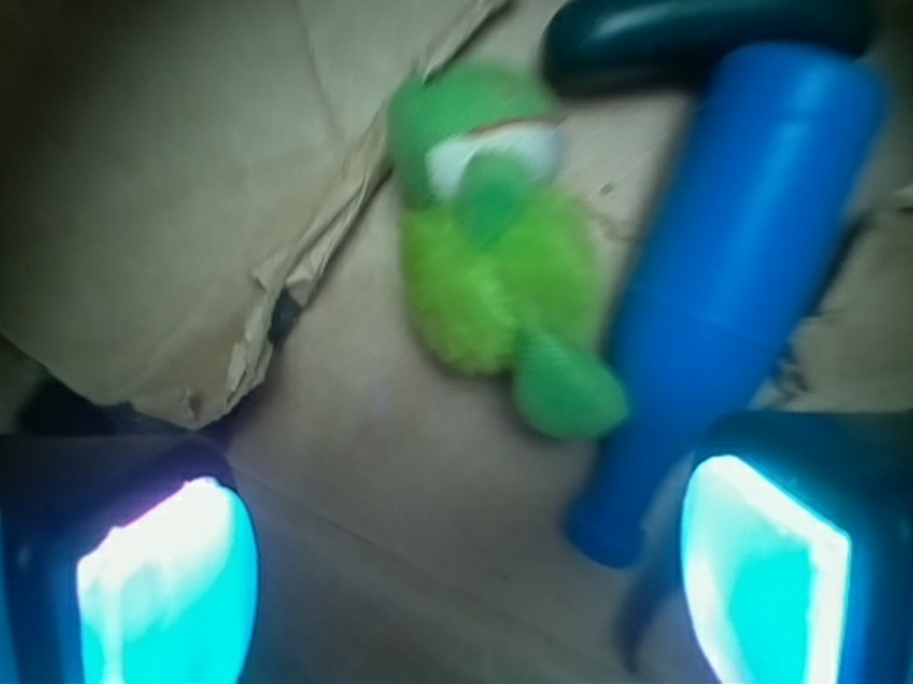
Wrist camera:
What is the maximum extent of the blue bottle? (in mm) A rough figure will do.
~108 millimetres
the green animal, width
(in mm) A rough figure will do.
~35 millimetres
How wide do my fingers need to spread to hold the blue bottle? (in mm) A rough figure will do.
~31 millimetres
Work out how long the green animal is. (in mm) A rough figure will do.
~68 millimetres
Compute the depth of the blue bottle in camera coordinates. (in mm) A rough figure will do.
~104 millimetres
